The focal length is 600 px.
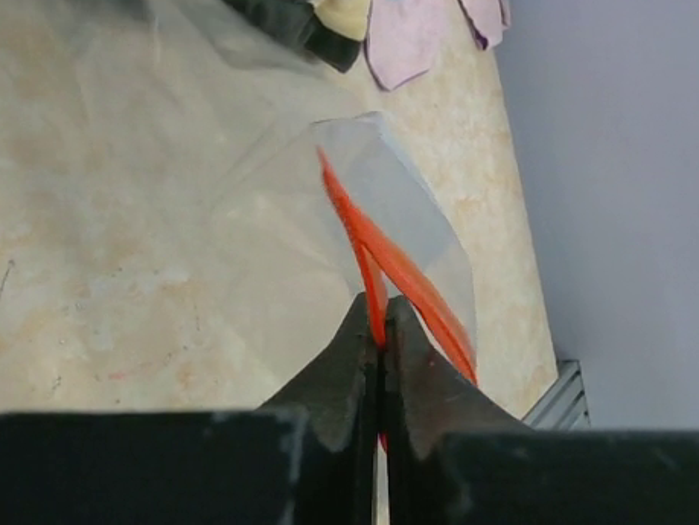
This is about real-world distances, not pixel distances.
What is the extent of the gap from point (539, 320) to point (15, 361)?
23.58 inches

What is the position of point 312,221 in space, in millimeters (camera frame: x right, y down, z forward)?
(-24, -28, 398)

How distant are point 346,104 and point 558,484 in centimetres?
47.1

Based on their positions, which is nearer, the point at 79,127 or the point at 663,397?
the point at 79,127

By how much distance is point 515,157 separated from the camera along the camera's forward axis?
0.779 meters

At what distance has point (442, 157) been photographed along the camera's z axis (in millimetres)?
592

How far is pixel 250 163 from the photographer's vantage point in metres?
0.393

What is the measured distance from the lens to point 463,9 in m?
0.658

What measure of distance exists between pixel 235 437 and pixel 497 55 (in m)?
0.806

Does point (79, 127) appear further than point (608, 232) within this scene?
No

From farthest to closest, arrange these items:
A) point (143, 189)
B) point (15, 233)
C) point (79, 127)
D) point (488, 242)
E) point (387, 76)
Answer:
point (488, 242) → point (387, 76) → point (143, 189) → point (79, 127) → point (15, 233)

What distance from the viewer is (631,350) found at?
0.748m

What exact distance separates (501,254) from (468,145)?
132mm

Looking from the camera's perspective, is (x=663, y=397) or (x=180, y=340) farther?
(x=663, y=397)

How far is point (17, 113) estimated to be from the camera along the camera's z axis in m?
0.291

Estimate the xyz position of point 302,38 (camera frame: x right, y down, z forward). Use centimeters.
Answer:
(-3.1, -15.0, 39.3)

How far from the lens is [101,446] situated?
0.113 feet

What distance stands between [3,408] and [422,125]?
0.419 m

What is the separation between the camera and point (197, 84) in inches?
14.40

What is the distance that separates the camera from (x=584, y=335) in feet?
2.568

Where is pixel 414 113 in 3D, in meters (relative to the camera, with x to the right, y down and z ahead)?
(0.063, -0.143, 0.562)

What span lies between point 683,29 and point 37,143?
2.133ft

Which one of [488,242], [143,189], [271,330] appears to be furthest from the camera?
[488,242]
